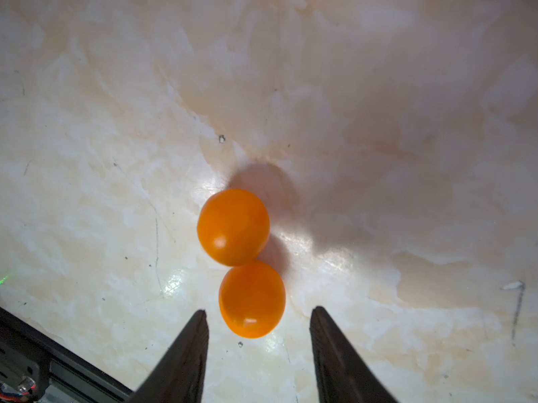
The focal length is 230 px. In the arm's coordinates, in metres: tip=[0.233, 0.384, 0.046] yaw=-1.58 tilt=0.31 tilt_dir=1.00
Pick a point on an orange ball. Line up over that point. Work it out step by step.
Orange ball: at (251, 291)
Where the gripper would land: (261, 308)
Gap right in the picture ≈ -0.005 m
Gap up in the picture ≈ 0.005 m
Picture right, in the arm's axes = (cos(yaw), sin(yaw)) = (cos(-1.58), sin(-1.58)) = (-0.009, -1.000)
Picture up, in the arm's axes = (-sin(yaw), cos(yaw)) = (1.000, -0.009)
Move = gap right · picture right + gap up · picture up = -0.005 · (-0.009, -1.000) + 0.005 · (1.000, -0.009) = (0.005, 0.005) m
Target = tip + move = (0.233, 0.384) + (0.005, 0.005) = (0.238, 0.389) m
Distance to move = √(0.005² + 0.005²) = 0.007 m
Lined up before the move (within 0.02 m)? 0.007 < 0.02, so yes
